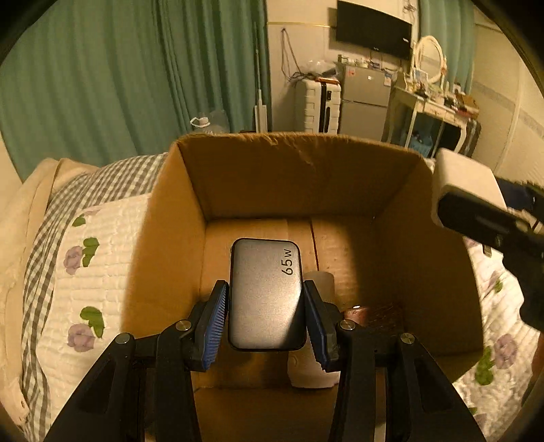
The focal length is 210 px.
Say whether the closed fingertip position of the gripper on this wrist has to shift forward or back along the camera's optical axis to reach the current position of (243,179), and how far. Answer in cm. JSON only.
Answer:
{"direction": "forward", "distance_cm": 4.3}

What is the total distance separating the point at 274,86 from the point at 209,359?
1.97 meters

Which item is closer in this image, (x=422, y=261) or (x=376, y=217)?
(x=422, y=261)

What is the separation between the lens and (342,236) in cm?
22.3

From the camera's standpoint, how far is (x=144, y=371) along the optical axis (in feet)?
0.20

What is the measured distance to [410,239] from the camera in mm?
172

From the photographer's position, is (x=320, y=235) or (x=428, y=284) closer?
(x=428, y=284)

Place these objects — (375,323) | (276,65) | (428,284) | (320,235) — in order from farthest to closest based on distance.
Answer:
1. (276,65)
2. (320,235)
3. (375,323)
4. (428,284)

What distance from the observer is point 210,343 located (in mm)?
75

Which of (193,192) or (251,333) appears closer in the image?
(251,333)

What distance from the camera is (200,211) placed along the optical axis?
201 mm

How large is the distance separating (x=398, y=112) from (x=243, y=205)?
2022mm

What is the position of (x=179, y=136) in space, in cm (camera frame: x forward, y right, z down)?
(177.6, -83.5, -94.3)

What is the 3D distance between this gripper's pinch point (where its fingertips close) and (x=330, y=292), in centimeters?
7.0

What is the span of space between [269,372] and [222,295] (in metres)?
0.11

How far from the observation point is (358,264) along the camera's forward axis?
207 mm

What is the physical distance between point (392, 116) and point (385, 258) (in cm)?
196.9

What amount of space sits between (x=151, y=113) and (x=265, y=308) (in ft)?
5.66

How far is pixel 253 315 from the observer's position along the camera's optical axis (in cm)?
10.0

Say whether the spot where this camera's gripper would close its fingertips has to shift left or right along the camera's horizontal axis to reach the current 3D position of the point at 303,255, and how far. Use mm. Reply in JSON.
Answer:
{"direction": "right", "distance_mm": 40}

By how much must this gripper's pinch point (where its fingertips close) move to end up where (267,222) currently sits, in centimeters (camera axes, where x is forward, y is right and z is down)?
(9.7, 0.4, -4.6)

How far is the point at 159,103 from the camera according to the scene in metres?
1.34

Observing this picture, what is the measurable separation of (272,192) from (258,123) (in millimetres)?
1887

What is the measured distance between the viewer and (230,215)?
0.22 meters

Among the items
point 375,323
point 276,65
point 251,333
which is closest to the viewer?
point 251,333

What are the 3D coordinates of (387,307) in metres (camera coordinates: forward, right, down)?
(0.177, 0.125, 0.076)

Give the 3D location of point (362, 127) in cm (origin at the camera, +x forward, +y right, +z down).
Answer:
(137.5, 77.3, -83.1)
